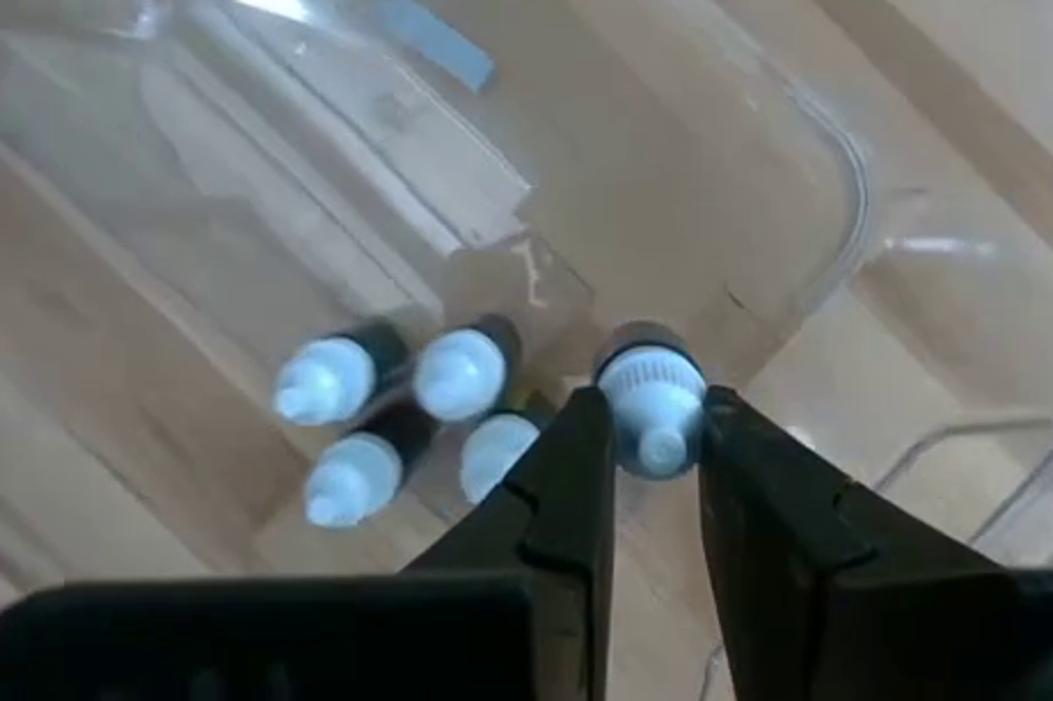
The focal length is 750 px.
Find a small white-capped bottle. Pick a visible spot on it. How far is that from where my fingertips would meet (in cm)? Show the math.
Where the fingertips would meet: at (661, 418), depth ≈ 10.9 cm
Small white-capped bottle: at (365, 463), depth ≈ 16.1 cm
Forward = object depth − fingertip depth = 16.1 − 10.9 = 5.2 cm
Right of the fingertips ≈ -5.9 cm
Down from the fingertips ≈ 1.9 cm
Straight-line distance = √(forward² + right² + down²) = √(5.2² + (-5.9)² + 1.9²) = 8.1 cm
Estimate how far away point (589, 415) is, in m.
0.094
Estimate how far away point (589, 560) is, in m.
0.062
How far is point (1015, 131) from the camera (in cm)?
18.3
